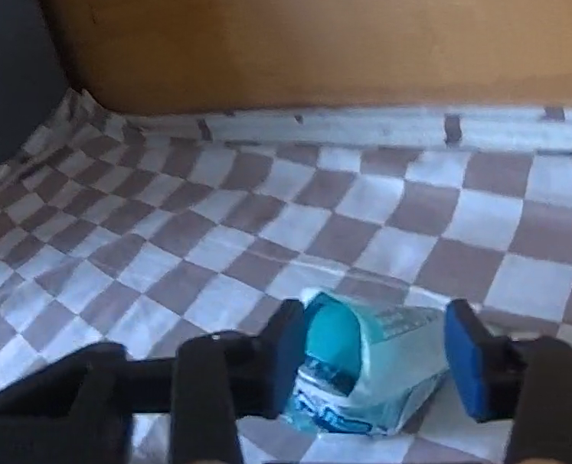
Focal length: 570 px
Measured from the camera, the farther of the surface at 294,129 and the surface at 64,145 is the surface at 64,145.
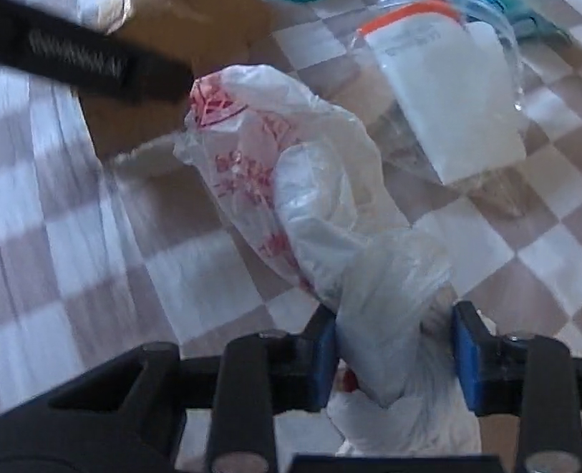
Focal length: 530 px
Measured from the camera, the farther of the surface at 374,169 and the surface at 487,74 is the surface at 487,74.
